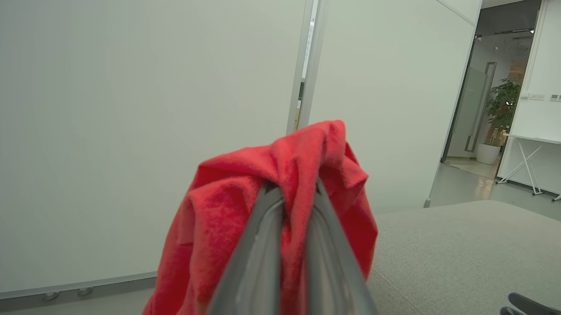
### In this picture, how far from the camera is the spot at (137, 90) (inches)?
23.6 in.

### How much distance separates the camera from the spot at (470, 247) (inches)?
23.0 in.

### What's the 3D distance the spot at (505, 249) to the spot at (137, 90) (inches)?
41.4 in.

### How distant is the spot at (230, 110) from the spot at (470, 247) (inches)?
29.8 in.

### Camera-to-spot at (539, 100) range (inches)?
100.6 in.

### How far away does the spot at (55, 213) sit from the point where this was shot (inches)?
23.3 in.

